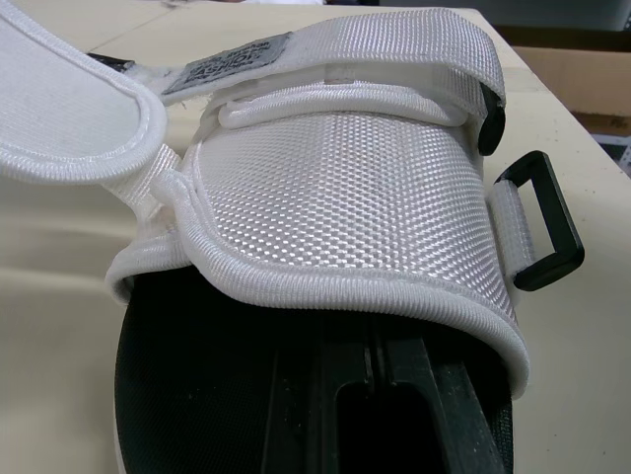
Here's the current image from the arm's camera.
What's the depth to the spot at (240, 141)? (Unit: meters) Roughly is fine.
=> 0.10 meters.
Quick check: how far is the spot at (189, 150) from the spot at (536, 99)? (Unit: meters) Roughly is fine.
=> 0.27 meters.
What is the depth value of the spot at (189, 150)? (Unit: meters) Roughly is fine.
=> 0.11 meters.
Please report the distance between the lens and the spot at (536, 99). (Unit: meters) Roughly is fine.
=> 0.28 meters.
